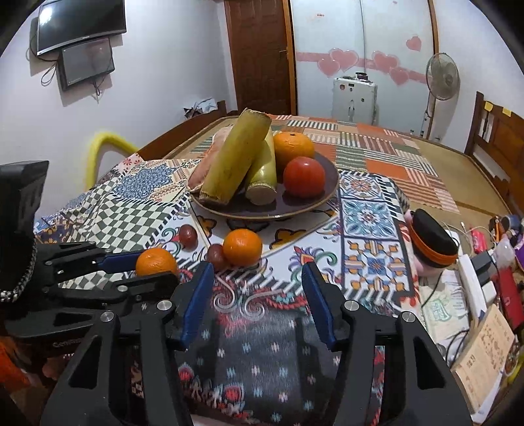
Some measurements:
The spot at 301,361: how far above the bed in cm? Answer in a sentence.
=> It's 0.0cm up.
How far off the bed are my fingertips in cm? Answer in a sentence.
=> The tips are 3.8cm up.
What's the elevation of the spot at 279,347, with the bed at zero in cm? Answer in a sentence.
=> Its height is 0.0cm.
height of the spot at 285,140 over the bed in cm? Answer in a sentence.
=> Its height is 6.2cm.
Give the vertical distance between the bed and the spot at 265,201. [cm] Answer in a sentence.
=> Its height is 1.9cm.
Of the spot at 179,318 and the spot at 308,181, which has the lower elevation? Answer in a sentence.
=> The spot at 308,181 is lower.
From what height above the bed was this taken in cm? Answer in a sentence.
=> The camera is at 14.9cm.
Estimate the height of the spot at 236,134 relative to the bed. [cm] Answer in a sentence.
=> Its height is 9.1cm.
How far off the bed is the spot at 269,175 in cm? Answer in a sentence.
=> It's 4.7cm up.
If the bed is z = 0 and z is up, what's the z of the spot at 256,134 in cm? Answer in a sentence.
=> It's 8.8cm up.
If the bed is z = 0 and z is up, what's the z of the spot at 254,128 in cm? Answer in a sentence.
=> Its height is 9.5cm.
